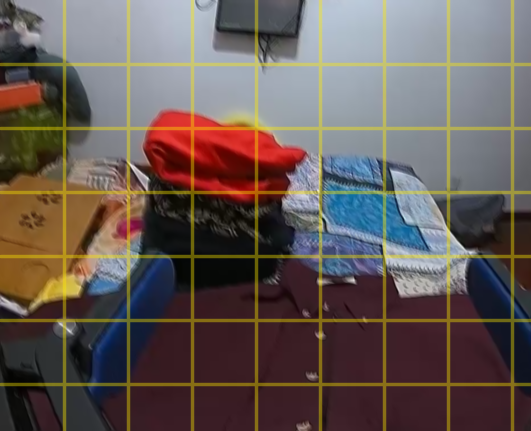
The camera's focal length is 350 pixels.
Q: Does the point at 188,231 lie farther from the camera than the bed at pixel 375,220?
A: No
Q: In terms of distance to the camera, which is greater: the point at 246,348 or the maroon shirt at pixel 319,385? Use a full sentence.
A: Of the point at 246,348 and the maroon shirt at pixel 319,385, the one with the larger depth is the point at 246,348.
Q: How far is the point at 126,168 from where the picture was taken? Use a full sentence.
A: From the viewpoint of this photo, the point at 126,168 is 120.4 cm away.
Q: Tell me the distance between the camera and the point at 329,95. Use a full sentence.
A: Measured from the camera, the point at 329,95 is 165.5 cm away.
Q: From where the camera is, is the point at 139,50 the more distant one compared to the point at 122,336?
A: Yes
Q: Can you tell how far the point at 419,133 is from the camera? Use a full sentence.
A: The point at 419,133 sits 173.1 cm from the camera.
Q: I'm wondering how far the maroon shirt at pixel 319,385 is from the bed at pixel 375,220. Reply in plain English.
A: Straight-line distance, the bed at pixel 375,220 to the maroon shirt at pixel 319,385: 58.2 cm.
